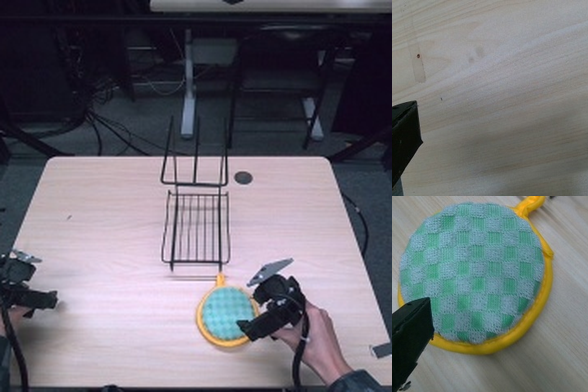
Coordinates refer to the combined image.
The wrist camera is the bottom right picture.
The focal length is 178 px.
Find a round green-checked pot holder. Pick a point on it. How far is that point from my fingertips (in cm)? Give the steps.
Where the fingertips would meet: at (509, 304), depth: about 11.2 cm
Round green-checked pot holder: at (473, 273), depth: about 12.3 cm
Forward = object depth - fingertip depth = 12.3 - 11.2 = 1.1 cm
Right of the fingertips: about -2.4 cm
Down from the fingertips: about -2.1 cm
Total distance = sqrt(forward^2 + right^2 + down^2) = sqrt(1.1^2 + (-2.4)^2 + (-2.1)^2) = 3.4 cm
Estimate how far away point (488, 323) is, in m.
0.118
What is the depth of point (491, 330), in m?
0.118
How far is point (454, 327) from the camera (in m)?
0.119
